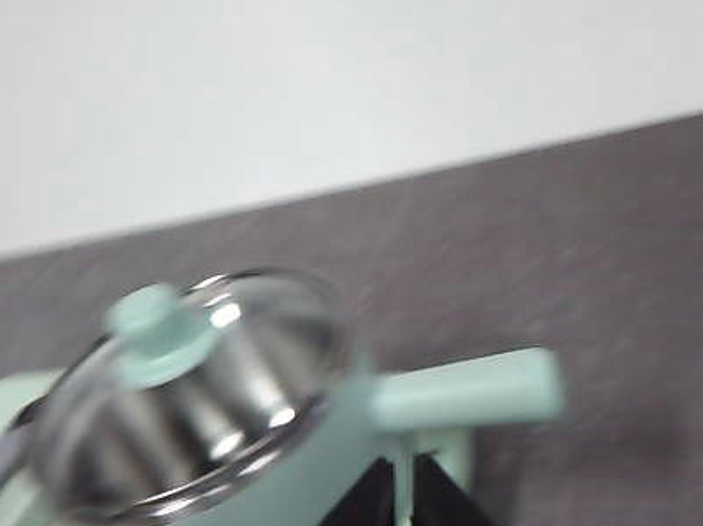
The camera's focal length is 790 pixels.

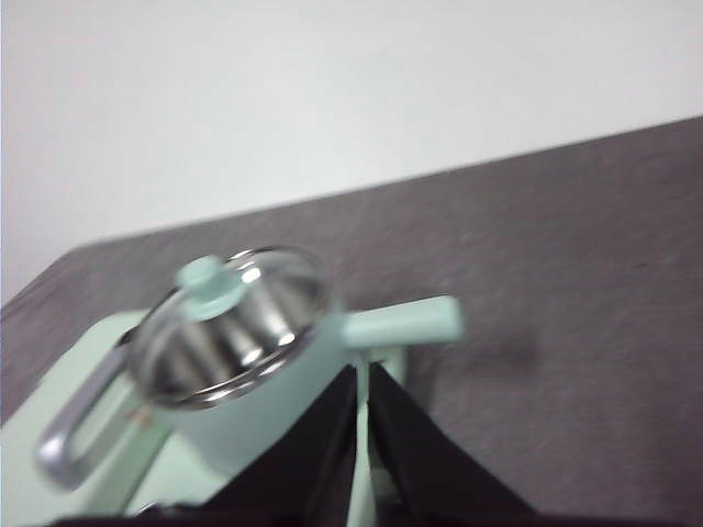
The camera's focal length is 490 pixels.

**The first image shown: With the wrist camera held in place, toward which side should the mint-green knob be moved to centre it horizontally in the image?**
right

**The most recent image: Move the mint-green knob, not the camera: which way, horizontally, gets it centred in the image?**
right

